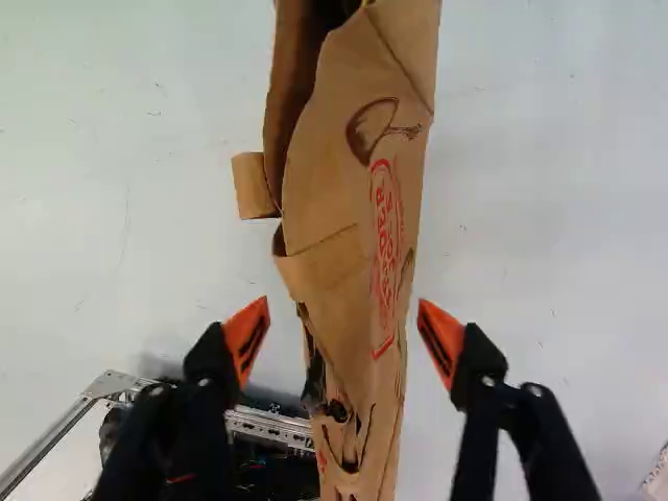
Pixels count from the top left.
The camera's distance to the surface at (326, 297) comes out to 11.3 cm.
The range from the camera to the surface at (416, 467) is 65.1 cm.
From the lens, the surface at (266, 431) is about 48.4 cm away.
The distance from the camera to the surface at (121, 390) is 44.8 cm.
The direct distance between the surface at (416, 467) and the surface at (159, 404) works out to 78.1 cm.
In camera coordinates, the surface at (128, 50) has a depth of 32.5 cm.
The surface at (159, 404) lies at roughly 10.5 cm from the camera.
